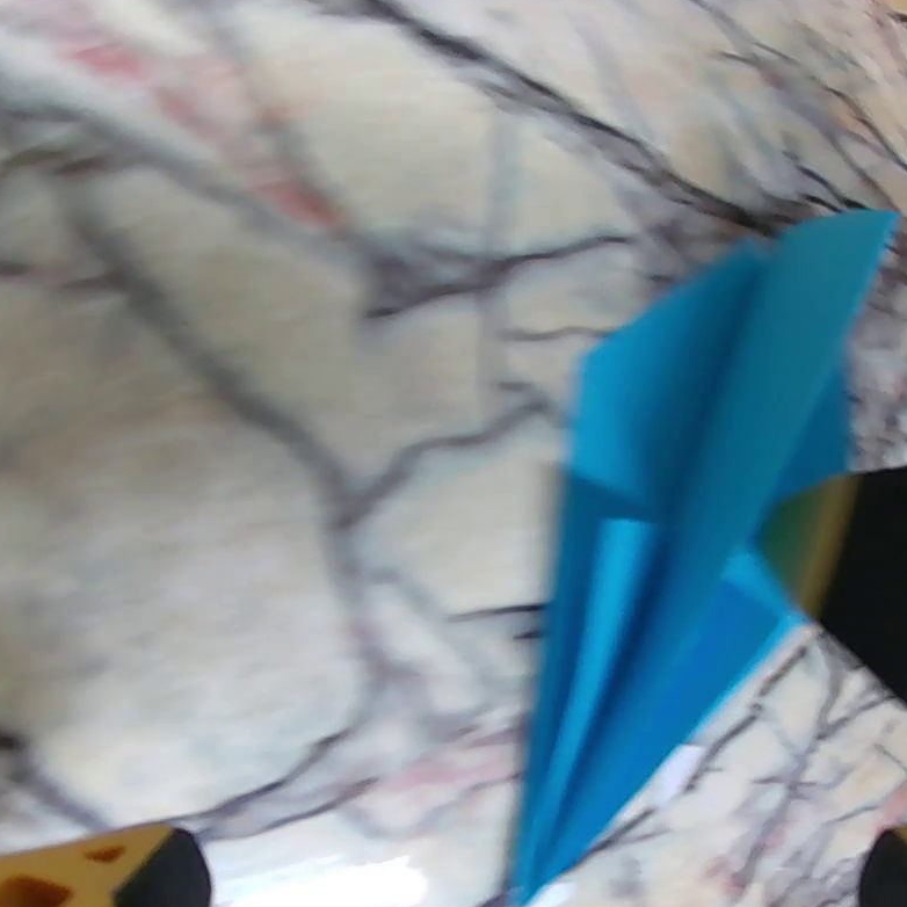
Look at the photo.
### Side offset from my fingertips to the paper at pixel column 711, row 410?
6.2 centimetres right.

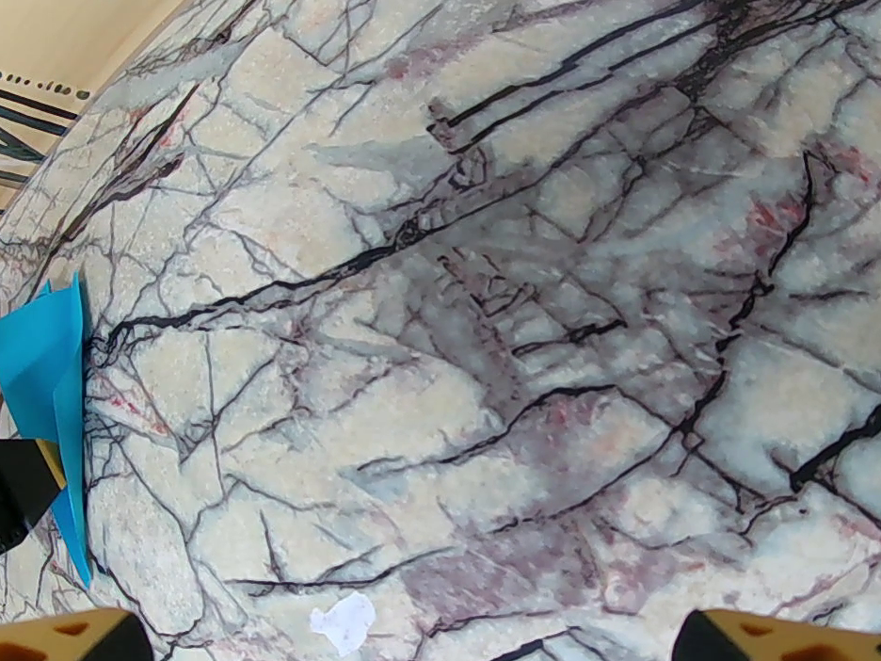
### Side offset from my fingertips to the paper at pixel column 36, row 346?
26.5 centimetres left.

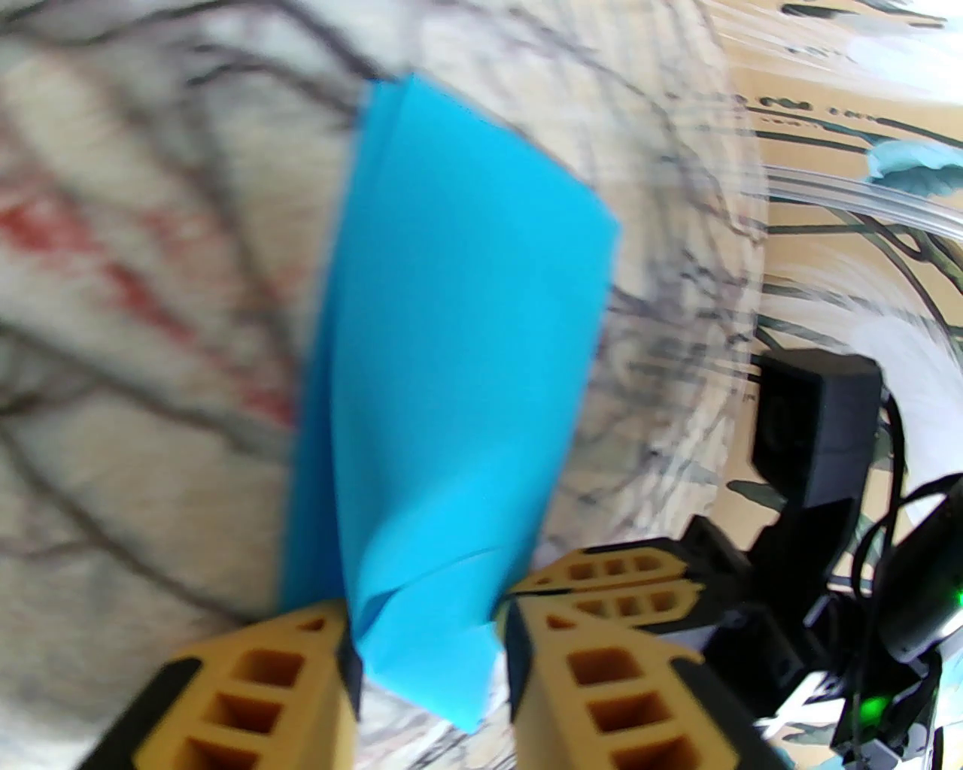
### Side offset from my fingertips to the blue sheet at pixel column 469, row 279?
1.4 centimetres right.

